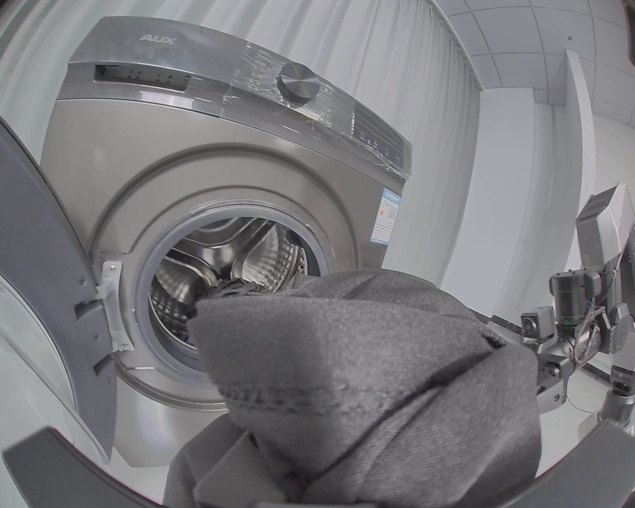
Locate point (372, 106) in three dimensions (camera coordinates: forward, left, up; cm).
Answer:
(94.7, -29.2, 80.2)

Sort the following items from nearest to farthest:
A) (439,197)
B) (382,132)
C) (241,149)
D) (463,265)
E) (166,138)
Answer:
1. (166,138)
2. (241,149)
3. (382,132)
4. (439,197)
5. (463,265)

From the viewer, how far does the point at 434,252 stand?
1.867m

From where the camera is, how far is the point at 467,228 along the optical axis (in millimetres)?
2020

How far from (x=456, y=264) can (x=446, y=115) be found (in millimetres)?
1602

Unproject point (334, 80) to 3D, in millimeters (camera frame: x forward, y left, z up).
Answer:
(778, -73, 807)

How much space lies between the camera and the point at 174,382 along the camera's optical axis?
0.832ft

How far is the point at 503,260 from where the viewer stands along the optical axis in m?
1.709

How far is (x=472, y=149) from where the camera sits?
6.164ft

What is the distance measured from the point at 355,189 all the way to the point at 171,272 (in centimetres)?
48.4

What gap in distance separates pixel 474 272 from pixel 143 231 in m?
2.643

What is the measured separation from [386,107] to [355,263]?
1.119m

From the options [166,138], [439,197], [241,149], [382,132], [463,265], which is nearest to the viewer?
[166,138]

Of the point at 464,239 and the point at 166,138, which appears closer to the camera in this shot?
the point at 166,138

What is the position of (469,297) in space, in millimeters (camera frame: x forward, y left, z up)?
(1950, -1743, -479)

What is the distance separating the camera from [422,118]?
121.9 cm

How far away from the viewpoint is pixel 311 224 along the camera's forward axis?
32.2 centimetres

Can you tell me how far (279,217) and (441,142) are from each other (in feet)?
6.031

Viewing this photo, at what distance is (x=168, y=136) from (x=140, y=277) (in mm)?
166

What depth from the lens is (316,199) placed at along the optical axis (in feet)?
1.019

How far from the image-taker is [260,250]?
1.921ft

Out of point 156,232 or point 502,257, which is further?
point 502,257

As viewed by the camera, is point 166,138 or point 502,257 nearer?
point 166,138
